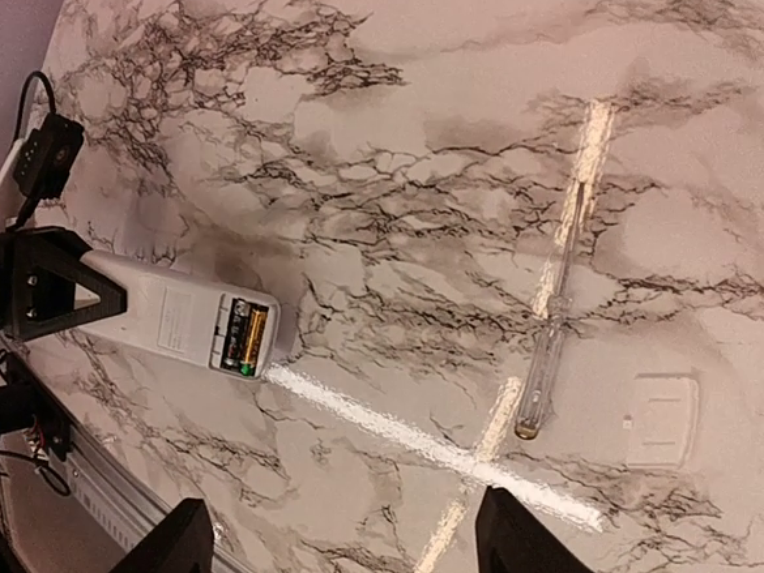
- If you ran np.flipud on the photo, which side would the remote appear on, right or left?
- left
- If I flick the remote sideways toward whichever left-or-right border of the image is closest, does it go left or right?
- left
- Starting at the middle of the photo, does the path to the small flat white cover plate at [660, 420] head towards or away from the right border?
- towards
